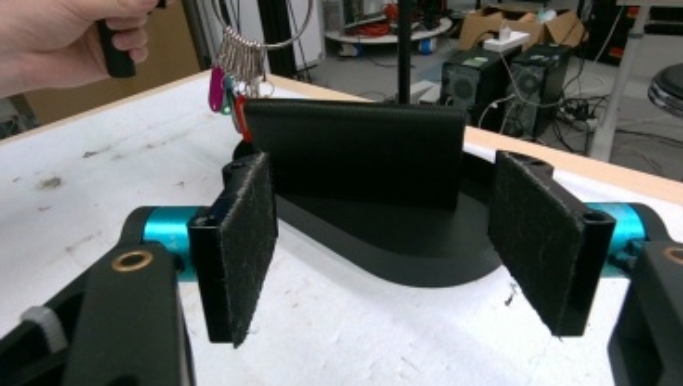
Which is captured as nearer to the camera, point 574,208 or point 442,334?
point 574,208

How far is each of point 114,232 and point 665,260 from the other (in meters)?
0.404

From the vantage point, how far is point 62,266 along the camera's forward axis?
34.0cm

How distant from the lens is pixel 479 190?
36.7 centimetres

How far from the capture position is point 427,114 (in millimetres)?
308

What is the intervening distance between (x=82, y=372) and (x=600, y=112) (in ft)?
7.070

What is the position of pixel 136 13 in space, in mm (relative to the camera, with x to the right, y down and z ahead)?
(-169, -148, 339)

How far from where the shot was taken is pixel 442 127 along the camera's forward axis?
307 millimetres

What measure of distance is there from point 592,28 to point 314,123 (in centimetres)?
262.6

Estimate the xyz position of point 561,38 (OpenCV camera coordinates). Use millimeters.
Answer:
(1190, -838, 2162)

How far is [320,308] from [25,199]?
0.365 metres

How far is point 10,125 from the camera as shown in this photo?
1770 mm

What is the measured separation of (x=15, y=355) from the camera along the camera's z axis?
65 mm

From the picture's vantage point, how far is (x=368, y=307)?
0.275 metres

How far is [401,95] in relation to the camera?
377mm

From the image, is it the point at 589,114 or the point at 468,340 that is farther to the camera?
the point at 589,114

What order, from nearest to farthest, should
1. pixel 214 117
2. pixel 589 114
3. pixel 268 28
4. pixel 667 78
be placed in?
pixel 214 117
pixel 667 78
pixel 268 28
pixel 589 114

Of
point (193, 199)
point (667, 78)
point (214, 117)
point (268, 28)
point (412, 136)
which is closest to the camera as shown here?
point (412, 136)

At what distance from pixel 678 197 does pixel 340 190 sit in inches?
12.28

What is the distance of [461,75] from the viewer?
157.5 cm

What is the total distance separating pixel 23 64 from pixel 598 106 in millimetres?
2095

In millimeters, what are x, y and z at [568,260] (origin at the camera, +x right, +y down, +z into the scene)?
(43, 13, 75)

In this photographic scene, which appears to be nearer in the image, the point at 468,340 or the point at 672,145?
the point at 468,340
